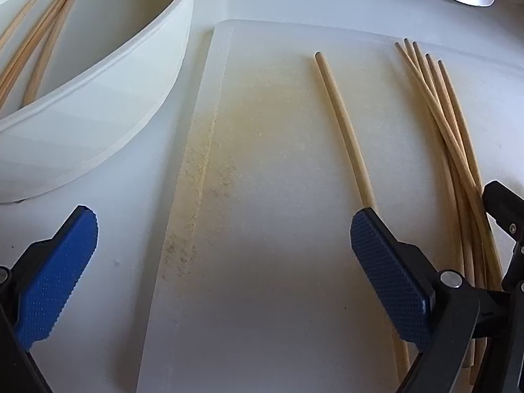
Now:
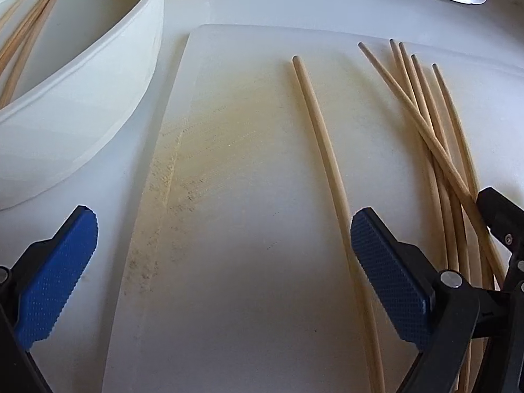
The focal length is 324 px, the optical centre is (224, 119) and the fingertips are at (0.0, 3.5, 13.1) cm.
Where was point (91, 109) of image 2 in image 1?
[130, 97]
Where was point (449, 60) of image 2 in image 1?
[455, 59]
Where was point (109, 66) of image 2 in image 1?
[151, 56]
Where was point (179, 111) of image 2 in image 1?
[209, 101]
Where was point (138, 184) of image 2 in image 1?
[171, 171]
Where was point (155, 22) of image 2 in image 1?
[187, 17]
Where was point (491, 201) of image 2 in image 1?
[495, 193]
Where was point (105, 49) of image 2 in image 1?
[144, 43]
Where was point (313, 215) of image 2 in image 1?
[339, 203]
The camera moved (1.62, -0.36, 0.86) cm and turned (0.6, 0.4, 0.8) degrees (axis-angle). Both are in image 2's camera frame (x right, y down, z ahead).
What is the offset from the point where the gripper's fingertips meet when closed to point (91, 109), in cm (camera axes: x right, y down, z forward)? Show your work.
Same point in image 1: (130, 97)
Lens distortion: too large to triangulate
Depth by eye ≈ 14.6 cm
Right of the camera ≈ -6.4 cm
Down from the camera ≈ -0.5 cm
Offset = (right, down, depth) - fingertips = (-6.4, -0.5, 14.6) - (0.0, 3.5, 13.1) = (-6.4, -4.0, 1.5) cm
Would closing now pinch that exact spot? no
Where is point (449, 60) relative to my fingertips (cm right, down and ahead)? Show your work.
Same point in image 1: (455, 59)
Lens distortion: too large to triangulate
Depth by eye ≈ 22.5 cm
Right of the camera ≈ 19.3 cm
Down from the camera ≈ -5.0 cm
Offset = (right, down, depth) - fingertips = (19.3, -5.0, 22.5) - (0.0, 3.5, 13.1) = (19.3, -8.5, 9.4) cm
Would closing now pinch that exact spot? no
